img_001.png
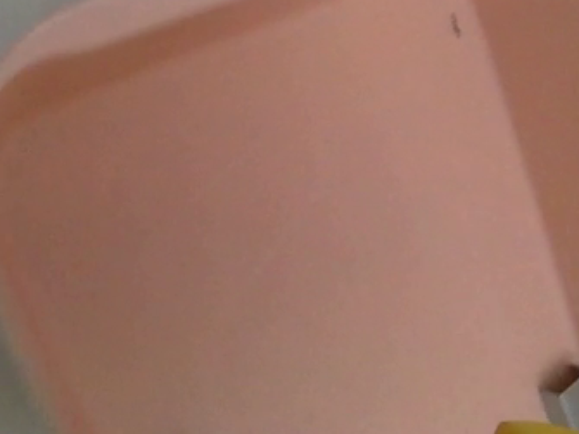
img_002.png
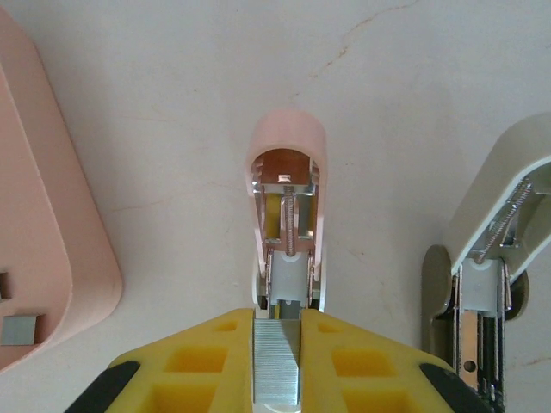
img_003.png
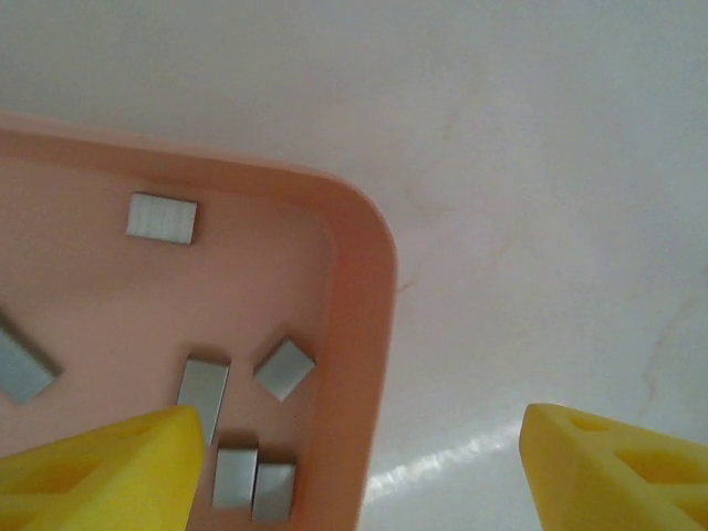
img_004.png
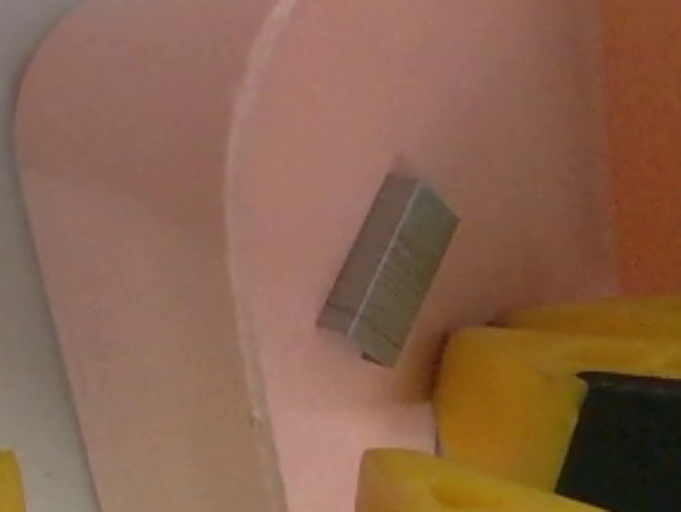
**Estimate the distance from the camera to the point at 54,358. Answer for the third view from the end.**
About 14.9 cm

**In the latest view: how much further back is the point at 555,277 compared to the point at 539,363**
About 4.8 cm

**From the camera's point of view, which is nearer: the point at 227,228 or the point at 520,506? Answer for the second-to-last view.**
The point at 227,228

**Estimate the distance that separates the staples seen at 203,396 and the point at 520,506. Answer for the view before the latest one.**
About 12.3 cm

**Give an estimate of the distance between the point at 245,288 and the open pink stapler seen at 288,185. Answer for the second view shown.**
About 7.1 cm

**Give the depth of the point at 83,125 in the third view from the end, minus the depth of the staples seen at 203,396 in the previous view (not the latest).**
3.8 cm

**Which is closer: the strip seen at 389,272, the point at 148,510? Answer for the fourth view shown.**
The point at 148,510

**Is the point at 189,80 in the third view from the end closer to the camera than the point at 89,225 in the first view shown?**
No

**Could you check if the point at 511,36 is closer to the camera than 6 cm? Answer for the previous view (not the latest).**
No

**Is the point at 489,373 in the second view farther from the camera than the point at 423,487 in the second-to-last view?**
No

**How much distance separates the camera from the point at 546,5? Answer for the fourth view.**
About 15.9 cm

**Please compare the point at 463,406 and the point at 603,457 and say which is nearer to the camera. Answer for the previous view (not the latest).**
The point at 603,457

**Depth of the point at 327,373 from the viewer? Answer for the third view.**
About 13.7 cm

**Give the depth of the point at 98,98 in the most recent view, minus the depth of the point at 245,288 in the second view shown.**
-6.7 cm

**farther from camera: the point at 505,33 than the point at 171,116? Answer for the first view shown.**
Yes

